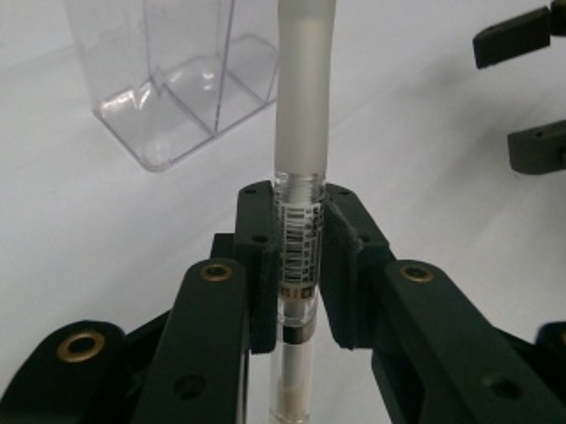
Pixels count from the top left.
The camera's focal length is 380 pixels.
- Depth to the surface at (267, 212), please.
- Close to 9.4 centimeters.
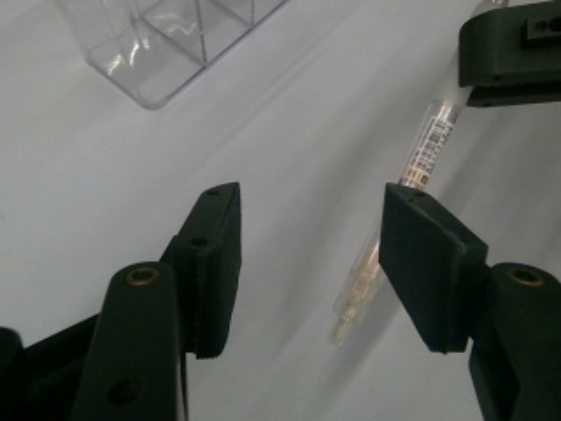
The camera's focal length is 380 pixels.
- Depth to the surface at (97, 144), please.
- Close to 20.2 centimeters.
